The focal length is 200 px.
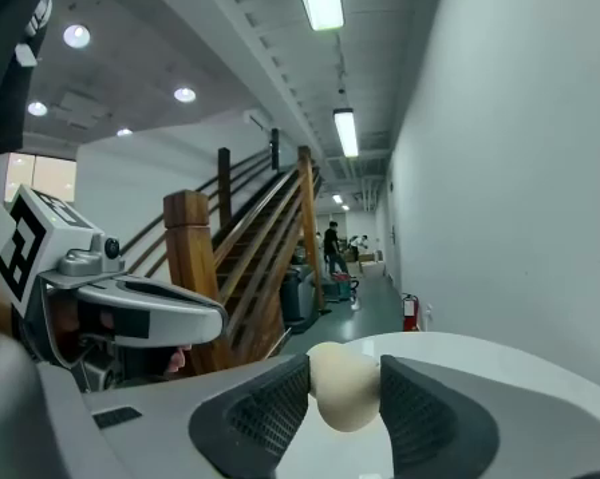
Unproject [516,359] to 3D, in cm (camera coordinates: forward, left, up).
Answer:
(22.8, -44.1, -25.1)

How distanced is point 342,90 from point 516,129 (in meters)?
2.07

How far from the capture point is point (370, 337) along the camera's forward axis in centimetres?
49.4

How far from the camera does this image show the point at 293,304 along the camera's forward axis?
219.4 cm

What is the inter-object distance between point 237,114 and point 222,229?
2244mm

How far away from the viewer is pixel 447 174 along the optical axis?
888mm

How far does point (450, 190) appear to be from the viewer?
0.87 metres

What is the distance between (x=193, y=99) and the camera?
2.78m

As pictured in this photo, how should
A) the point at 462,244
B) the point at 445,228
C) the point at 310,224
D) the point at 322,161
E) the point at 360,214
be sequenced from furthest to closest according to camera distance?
the point at 360,214 > the point at 322,161 > the point at 310,224 > the point at 445,228 > the point at 462,244

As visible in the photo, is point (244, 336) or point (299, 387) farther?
point (244, 336)

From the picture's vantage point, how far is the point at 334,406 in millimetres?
86

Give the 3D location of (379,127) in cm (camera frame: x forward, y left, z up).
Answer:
(272.3, -112.7, 172.4)

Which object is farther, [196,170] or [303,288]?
[196,170]

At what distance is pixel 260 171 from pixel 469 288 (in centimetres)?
464.7

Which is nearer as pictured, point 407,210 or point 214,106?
point 407,210

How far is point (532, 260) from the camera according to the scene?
0.32 meters

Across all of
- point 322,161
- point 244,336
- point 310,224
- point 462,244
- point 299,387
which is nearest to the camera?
point 299,387

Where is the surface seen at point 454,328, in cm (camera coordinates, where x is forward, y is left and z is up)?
(82.6, -81.9, -48.1)

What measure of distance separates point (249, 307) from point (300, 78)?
223.8 cm

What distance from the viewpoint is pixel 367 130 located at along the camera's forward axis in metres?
2.83

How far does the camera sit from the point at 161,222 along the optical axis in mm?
2300

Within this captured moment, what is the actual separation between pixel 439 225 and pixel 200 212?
134.6cm

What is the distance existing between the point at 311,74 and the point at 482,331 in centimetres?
243.8
